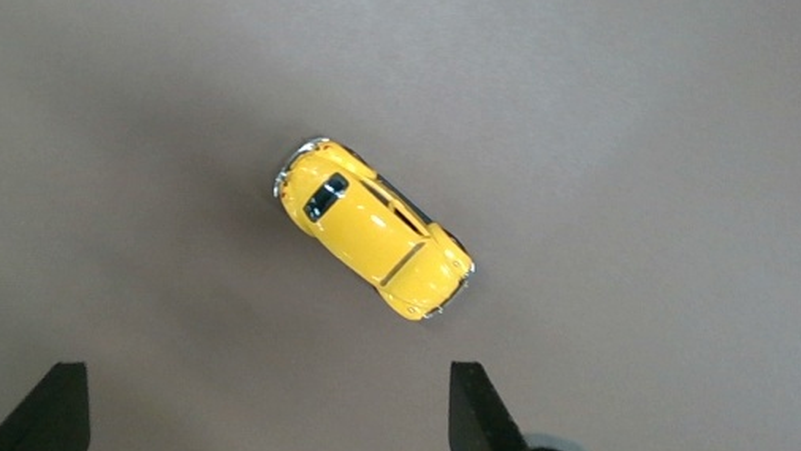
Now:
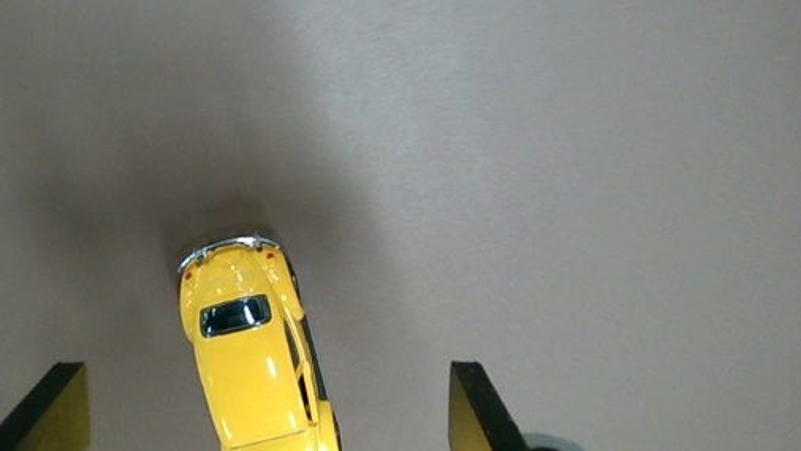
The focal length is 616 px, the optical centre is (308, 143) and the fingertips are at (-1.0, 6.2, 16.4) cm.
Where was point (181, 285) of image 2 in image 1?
[282, 204]
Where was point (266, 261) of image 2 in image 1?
[326, 152]
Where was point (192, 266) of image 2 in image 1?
[282, 188]
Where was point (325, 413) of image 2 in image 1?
[435, 230]
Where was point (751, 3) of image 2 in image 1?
out of view
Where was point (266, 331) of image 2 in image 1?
[351, 193]
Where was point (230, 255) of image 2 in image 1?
[301, 164]
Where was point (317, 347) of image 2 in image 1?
[402, 190]
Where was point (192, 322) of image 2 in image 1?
[302, 220]
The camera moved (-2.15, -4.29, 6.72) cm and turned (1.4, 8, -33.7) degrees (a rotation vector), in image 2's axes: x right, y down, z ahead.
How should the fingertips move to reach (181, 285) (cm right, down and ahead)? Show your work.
In image 1: (282, 204)
Lens distortion: small
Without the rotation = (282, 204) rotated by (-1.4, -8, 33.7) degrees = (165, 170)
Shift in y = 170 - 285 = -115 px
Pixels from centre = 170 - 143 = 27 px
Depth = (focal length · move down - pixels from centre · move ahead) / shift = (616 · (-4.29) - 27 · 6.72) / (-115) = (-2642.64 - 181.44) / (-115) = -2824.08 / (-115) = 24.6 cm
Right of the camera = (x - centre x) · depth / focal length = (181 - 308) · 24.6 / 616 = -5.1 cm
Down from the camera = (y - centre y) · depth / focal length = (285 - 143) · 24.6 / 616 = 5.7 cm
From the fingertips = (right, down, depth) - fingertips = (-5.1, 5.7, 24.6) - (-1.0, 6.2, 16.4) = (-4.1, -0.5, 8.2) cm
Would the fingertips close on that exact spot? no
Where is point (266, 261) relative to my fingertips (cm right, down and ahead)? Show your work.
In image 1: (326, 152)
Lens distortion: small
Without the rotation = (326, 152) rotated by (-1.4, -8, 33.7) degrees = (232, 150)
Shift in y = 150 - 261 = -111 px
Pixels from centre = 150 - 143 = 7 px
Depth = (focal length · move down - pixels from centre · move ahead) / shift = (616 · (-4.29) - 7 · 6.72) / (-111) = (-2642.64 - 47.04) / (-111) = -2689.68 / (-111) = 24.2 cm
Right of the camera = (x - centre x) · depth / focal length = (266 - 308) · 24.2 / 616 = -1.6 cm
Down from the camera = (y - centre y) · depth / focal length = (261 - 143) · 24.2 / 616 = 4.6 cm
From the fingertips = (right, down, depth) - fingertips = (-1.6, 4.6, 24.2) - (-1.0, 6.2, 16.4) = (-0.6, -1.6, 7.8) cm
Would the fingertips close on that exact spot? no
